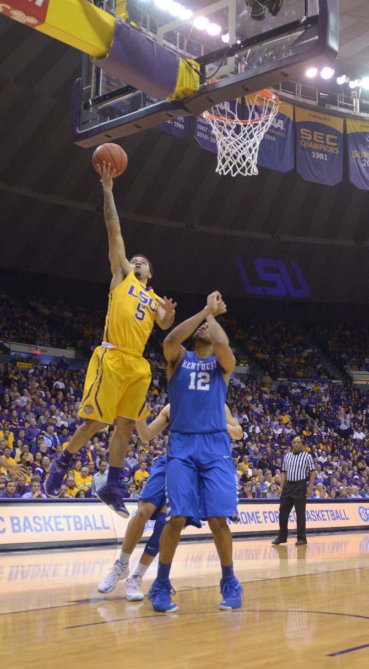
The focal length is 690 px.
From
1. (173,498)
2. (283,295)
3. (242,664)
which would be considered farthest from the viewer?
(283,295)

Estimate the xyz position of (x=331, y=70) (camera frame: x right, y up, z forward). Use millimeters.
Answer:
(4318, 7769, 20297)

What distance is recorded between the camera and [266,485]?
52.6 feet

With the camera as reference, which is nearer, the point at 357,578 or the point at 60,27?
the point at 60,27

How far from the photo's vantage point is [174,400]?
5.58 meters

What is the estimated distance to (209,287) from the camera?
27.6 m

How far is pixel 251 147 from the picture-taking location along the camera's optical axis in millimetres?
17641

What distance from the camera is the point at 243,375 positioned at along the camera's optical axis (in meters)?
26.5

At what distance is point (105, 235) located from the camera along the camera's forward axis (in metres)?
24.0

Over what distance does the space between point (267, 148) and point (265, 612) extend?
16010mm

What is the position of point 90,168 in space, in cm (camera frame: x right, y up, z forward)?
(-293, 514, 2138)

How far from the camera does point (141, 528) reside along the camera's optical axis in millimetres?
5859

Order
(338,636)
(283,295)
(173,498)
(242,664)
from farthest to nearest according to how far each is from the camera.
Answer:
1. (283,295)
2. (173,498)
3. (338,636)
4. (242,664)

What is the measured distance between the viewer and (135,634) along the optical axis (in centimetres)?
430

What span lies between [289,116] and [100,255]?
847 cm

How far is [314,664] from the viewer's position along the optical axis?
3.49 meters

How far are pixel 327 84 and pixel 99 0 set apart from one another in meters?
16.9

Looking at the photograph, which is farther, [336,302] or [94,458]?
[336,302]

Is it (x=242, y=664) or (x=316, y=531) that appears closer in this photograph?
(x=242, y=664)

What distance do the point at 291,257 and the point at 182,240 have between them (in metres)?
4.76

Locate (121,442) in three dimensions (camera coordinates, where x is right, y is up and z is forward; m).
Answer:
(-0.57, -0.99, 6.33)

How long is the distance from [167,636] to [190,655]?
0.57 m

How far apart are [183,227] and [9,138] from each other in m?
7.56
